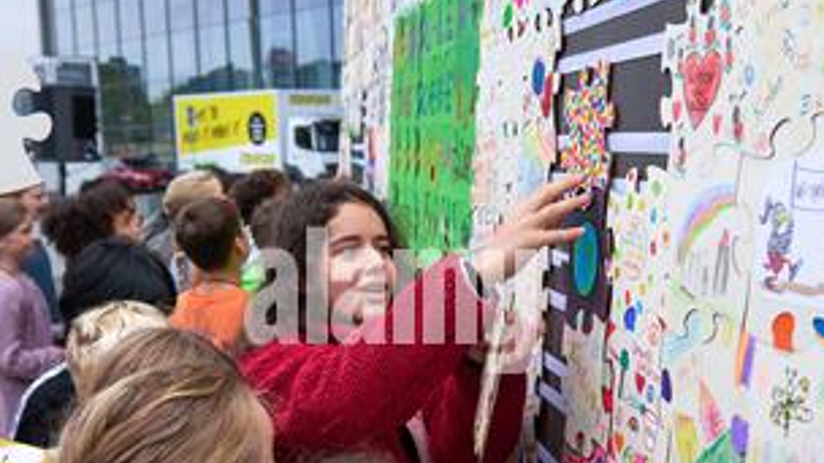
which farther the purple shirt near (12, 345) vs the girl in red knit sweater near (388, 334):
The purple shirt.
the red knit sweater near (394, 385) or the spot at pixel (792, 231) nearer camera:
The spot at pixel (792, 231).
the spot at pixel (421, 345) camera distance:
1.95 meters.
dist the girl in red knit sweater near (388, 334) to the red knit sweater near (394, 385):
0.07 meters.
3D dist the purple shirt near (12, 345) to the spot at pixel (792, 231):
2.51 meters.
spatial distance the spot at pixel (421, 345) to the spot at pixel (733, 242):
0.48 meters.
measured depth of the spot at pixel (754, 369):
1.57 meters.
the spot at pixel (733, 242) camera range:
1.61 meters.
